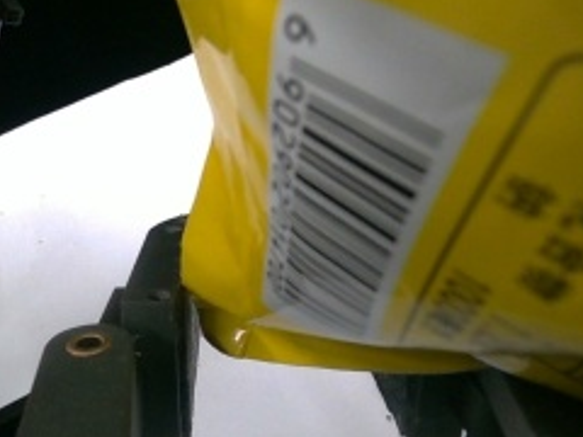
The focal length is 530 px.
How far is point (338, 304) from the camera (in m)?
0.065
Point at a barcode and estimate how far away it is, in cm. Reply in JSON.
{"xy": [360, 159], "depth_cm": 5.0}
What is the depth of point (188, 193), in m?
0.303
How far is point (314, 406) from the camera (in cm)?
20.1
